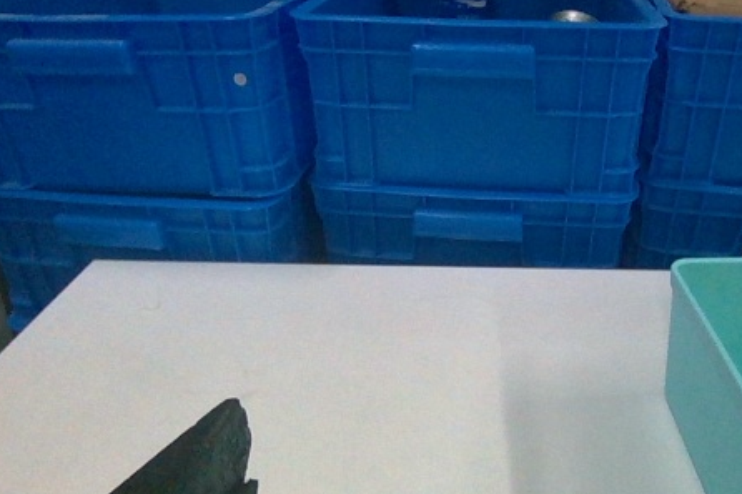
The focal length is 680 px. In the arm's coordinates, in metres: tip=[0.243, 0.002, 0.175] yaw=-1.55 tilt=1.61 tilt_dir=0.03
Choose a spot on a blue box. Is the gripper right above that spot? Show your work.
Blue box: pixel (707, 355)
Going straight down, the gripper lands: below the picture
Gap right in the picture ≈ 0.123 m
Gap up in the picture ≈ 0.225 m
Picture right, in the arm's axes = (cos(yaw), sin(yaw)) = (cos(-1.55), sin(-1.55)) = (0.021, -1.000)
Picture up, in the arm's axes = (-sin(yaw), cos(yaw)) = (1.000, 0.021)
Move = gap right · picture right + gap up · picture up = 0.123 · (0.021, -1.000) + 0.225 · (1.000, 0.021) = (0.228, -0.118) m
Goal = tip + move = (0.243, 0.002) + (0.228, -0.118) = (0.471, -0.116) m
Length of the move = √(0.228² + (-0.118)²) = 0.257 m
Lined up (within 0.02 m)? 0.257 ≥ 0.02, so no
